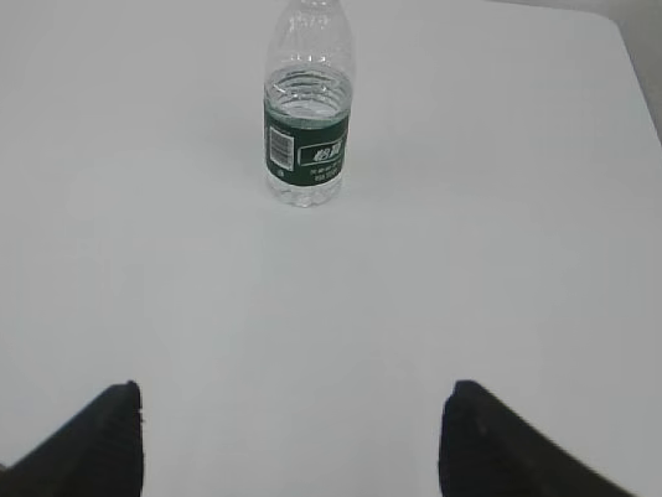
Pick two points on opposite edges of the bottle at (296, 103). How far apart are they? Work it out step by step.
True size ≈ 5.6 cm
Edge pixels: (264, 103), (350, 103)
Size in the image = 350 - 264 = 86 px
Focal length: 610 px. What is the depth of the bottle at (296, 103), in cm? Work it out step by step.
Distance from the camera = focal length × true size / size in the image = 610 × 5.6 / 86 = 39.7 cm
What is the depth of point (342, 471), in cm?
34.2
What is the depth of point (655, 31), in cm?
66.2
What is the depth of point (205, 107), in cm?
53.4
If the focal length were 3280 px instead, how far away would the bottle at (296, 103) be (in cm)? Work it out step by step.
Distance from the camera = focal length × true size / size in the image = 3280 × 5.6 / 86 = 213.6 cm
